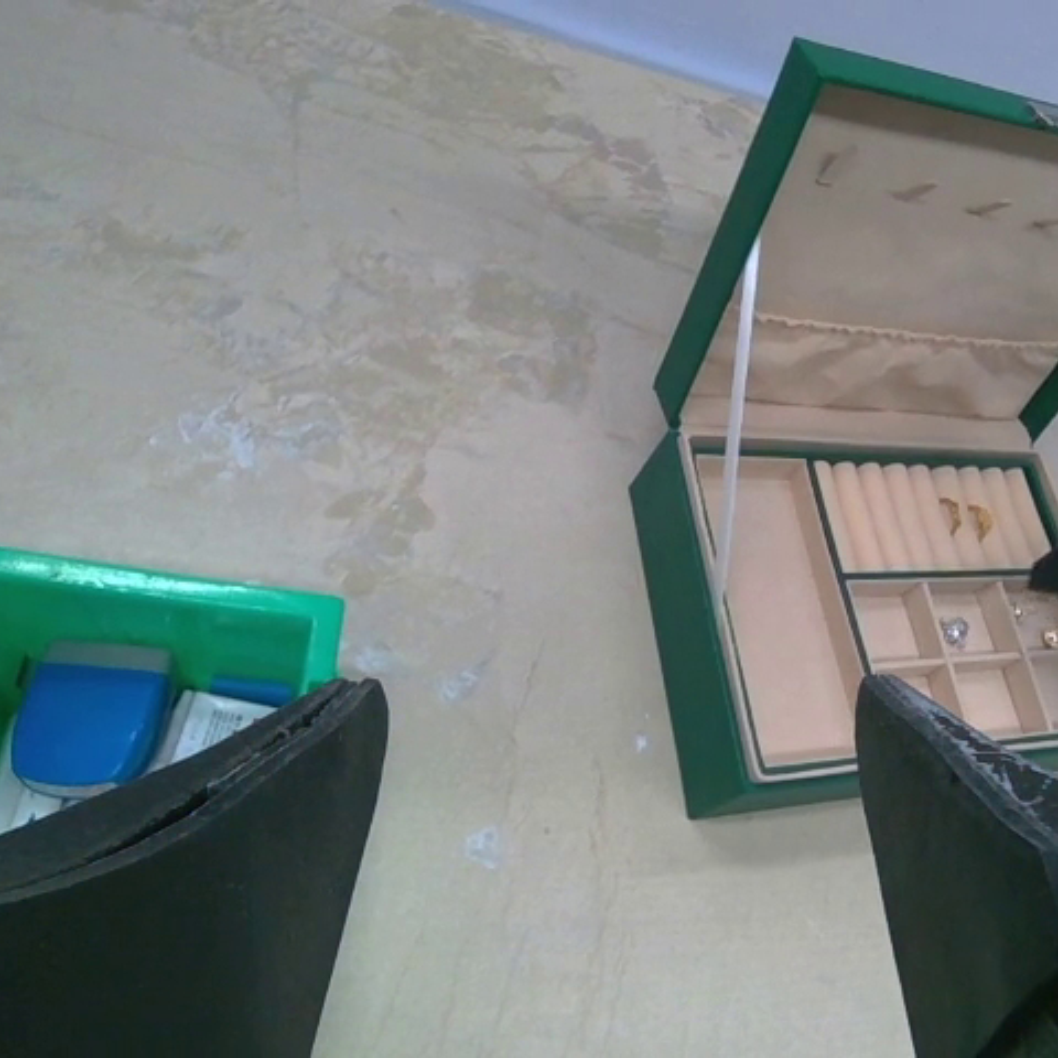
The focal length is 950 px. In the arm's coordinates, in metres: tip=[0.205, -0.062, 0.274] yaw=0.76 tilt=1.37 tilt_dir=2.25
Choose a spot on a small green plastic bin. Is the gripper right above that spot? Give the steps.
Small green plastic bin: at (18, 600)
Spot straight below the gripper: (396, 922)
Offset right in the picture ≈ -0.141 m
Offset up in the picture ≈ 0.082 m
Picture right, in the arm's axes = (cos(yaw), sin(yaw)) = (cos(0.76), sin(0.76)) = (0.725, 0.689)
Picture up, in the arm's axes = (-sin(yaw), cos(yaw)) = (-0.689, 0.725)
Move = offset right × picture right + offset up × picture up = -0.141 × (0.725, 0.689) + 0.082 × (-0.689, 0.725) = (-0.159, -0.038) m
New position = tip + move = (0.205, -0.062) + (-0.159, -0.038) = (0.046, -0.100) m
Length of the move = √((-0.159)² + (-0.038)²) = 0.163 m
Lined up (within 0.02 m)? 0.163 ≥ 0.02, so no
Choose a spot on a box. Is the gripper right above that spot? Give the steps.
Box: at (979, 219)
Spot straight below the gripper: (396, 922)
Offset right in the picture ≈ 0.192 m
Offset up in the picture ≈ 0.280 m
Picture right, in the arm's axes = (cos(yaw), sin(yaw)) = (cos(0.76), sin(0.76)) = (0.725, 0.689)
Picture up, in the arm's axes = (-sin(yaw), cos(yaw)) = (-0.689, 0.725)
Move = offset right × picture right + offset up × picture up = 0.192 × (0.725, 0.689) + 0.280 × (-0.689, 0.725) = (-0.054, 0.335) m
New position = tip + move = (0.205, -0.062) + (-0.054, 0.335) = (0.151, 0.273) m
Length of the move = √((-0.054)² + 0.335²) = 0.339 m
Lined up (within 0.02 m)? 0.339 ≥ 0.02, so no
